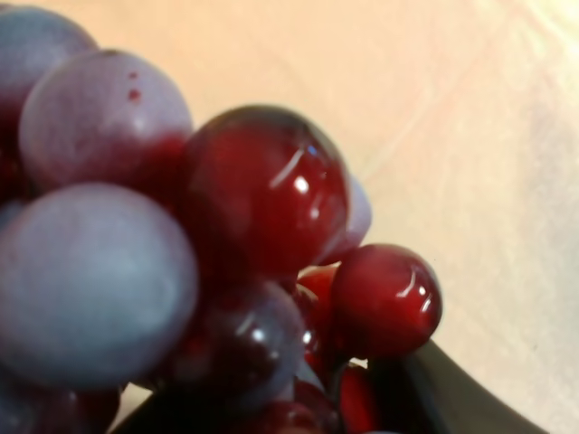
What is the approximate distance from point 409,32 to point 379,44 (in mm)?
21

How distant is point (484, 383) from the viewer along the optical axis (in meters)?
0.277

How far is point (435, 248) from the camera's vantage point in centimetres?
27.7

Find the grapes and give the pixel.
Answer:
(225, 235)

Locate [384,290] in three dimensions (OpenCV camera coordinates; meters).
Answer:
(0.015, 0.012, 0.091)

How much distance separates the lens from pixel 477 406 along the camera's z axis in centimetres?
7.8

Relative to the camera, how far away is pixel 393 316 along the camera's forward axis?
0.090 metres

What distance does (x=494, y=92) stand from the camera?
30.6 cm

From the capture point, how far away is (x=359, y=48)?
27.3cm

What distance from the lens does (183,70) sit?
0.235 metres

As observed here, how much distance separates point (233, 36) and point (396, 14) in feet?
0.300

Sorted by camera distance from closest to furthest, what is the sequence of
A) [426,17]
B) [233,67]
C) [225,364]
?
1. [225,364]
2. [233,67]
3. [426,17]

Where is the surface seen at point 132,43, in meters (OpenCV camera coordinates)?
(-0.065, -0.072, 0.228)

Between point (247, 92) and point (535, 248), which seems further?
point (535, 248)

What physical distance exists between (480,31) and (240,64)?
0.477 feet

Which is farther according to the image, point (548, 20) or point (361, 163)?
point (548, 20)

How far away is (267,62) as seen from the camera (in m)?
0.251

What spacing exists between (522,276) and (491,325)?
3.5cm
